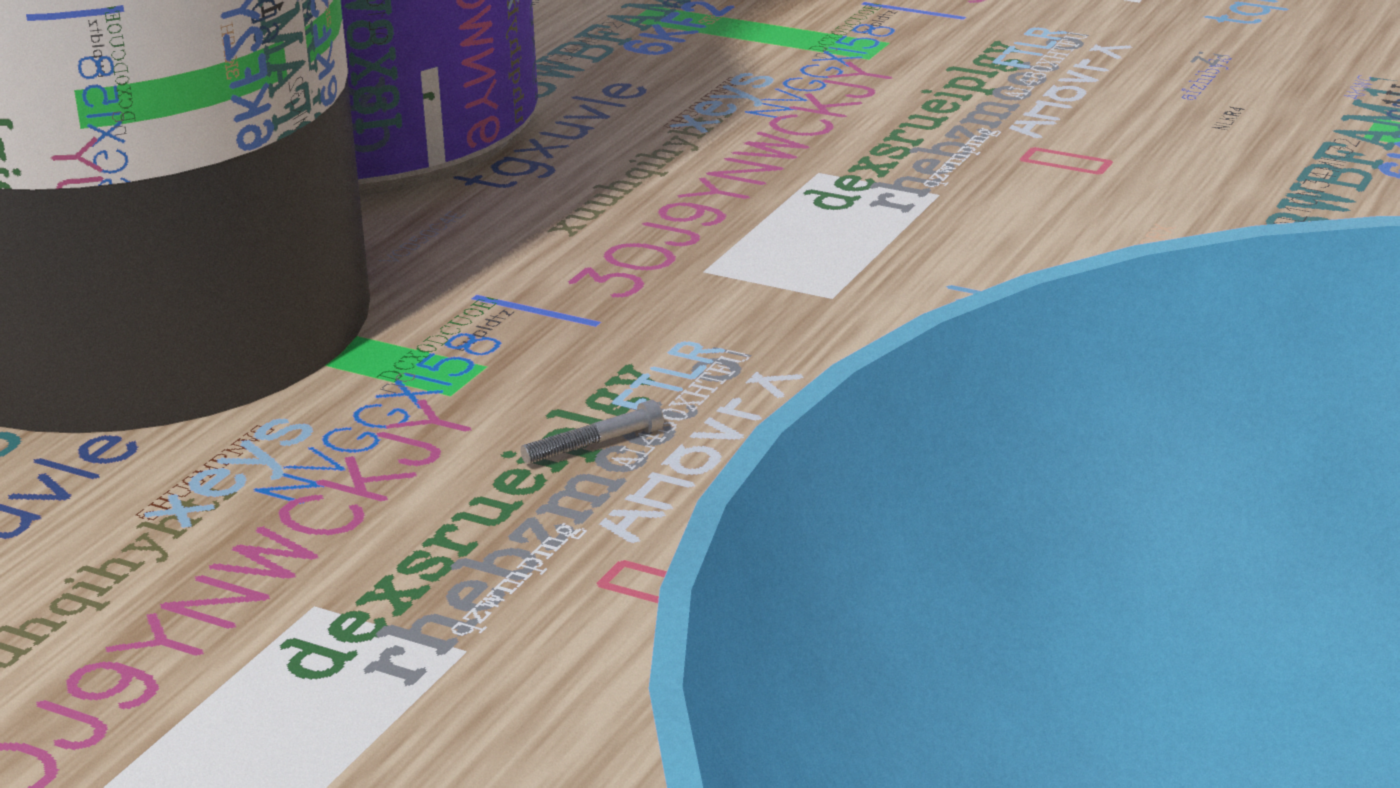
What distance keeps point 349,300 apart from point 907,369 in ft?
0.448

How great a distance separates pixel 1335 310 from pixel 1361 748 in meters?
0.054

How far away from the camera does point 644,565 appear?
12.64 inches

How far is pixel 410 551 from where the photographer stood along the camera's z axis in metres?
0.326

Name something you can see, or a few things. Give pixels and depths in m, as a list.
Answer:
- bolt (596,432): 0.347 m

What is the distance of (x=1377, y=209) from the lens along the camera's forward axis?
1.363 feet

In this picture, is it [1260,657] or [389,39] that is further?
[389,39]

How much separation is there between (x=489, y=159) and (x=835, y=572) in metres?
0.209

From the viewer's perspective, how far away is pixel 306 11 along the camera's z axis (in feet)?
1.151

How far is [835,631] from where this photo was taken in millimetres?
250

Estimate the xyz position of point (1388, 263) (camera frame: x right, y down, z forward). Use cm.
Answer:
(8.4, -1.6, 29.2)

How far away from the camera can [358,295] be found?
1.255 feet

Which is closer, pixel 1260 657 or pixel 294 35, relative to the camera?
pixel 1260 657

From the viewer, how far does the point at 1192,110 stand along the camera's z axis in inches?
18.00

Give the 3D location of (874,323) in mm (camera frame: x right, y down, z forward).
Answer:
(28, -11, 382)

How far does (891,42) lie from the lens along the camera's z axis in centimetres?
49.4

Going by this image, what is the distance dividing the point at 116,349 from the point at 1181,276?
158 millimetres

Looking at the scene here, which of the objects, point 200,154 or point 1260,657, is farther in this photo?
point 200,154
